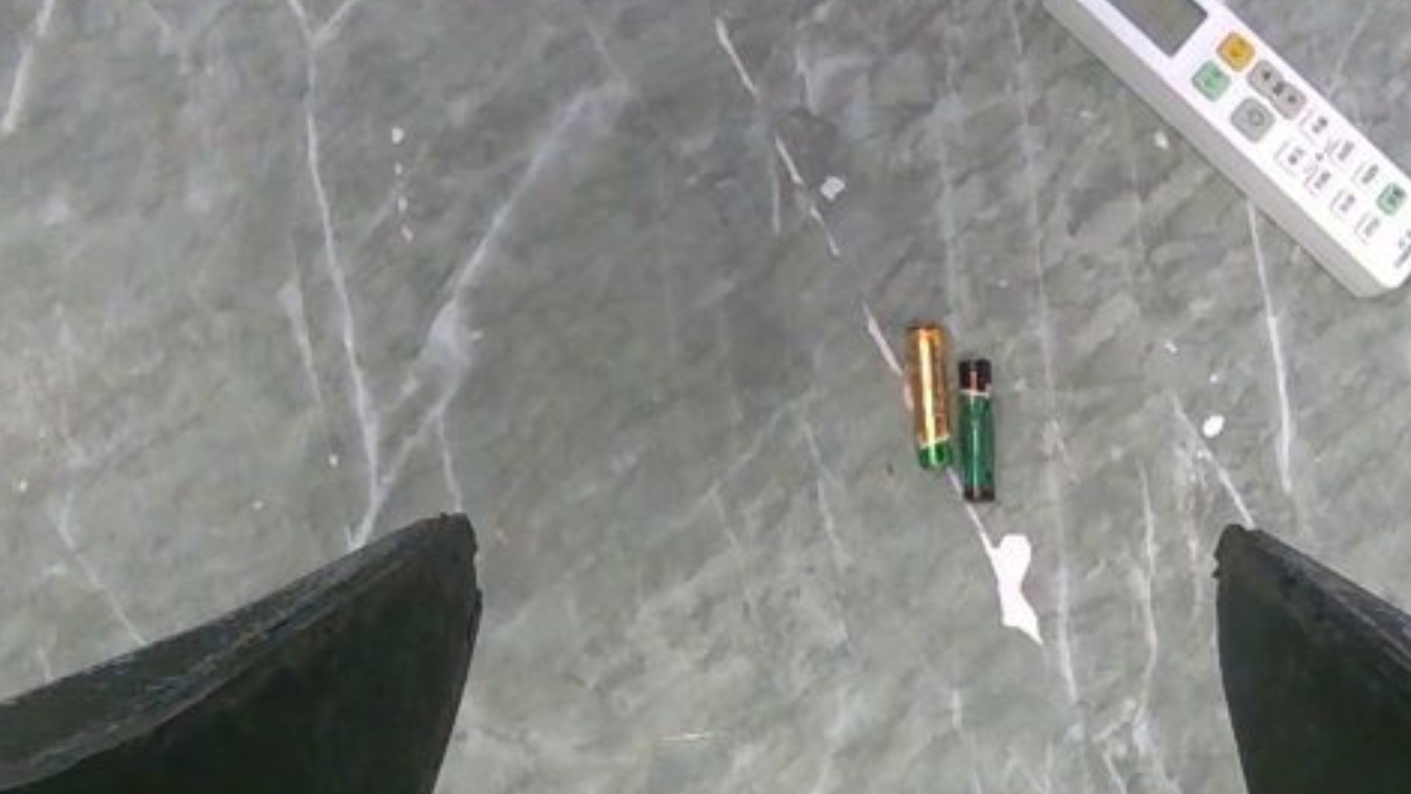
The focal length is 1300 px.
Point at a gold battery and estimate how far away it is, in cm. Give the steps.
Location: (927, 376)
Endpoints: (923, 324), (934, 467)
Span in the image = sqrt((934 - 923)**2 + (467 - 324)**2) = 143 px
Actual span ~ 4.3 cm
Distance = focal length * actual span / span in the image = 1300 * 4.3 / 143 = 39.1 cm
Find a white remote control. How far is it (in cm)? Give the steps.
Location: (1130, 1)
Endpoints: (1204, 153), (1286, 65)
Span in the image = sqrt((1286 - 1204)**2 + (153 - 65)**2) = 120 px
Actual span ~ 3.8 cm
Distance = focal length * actual span / span in the image = 1300 * 3.8 / 120 = 41.2 cm
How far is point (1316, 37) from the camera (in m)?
0.443
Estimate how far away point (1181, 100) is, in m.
0.410
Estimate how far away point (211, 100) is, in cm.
36.5
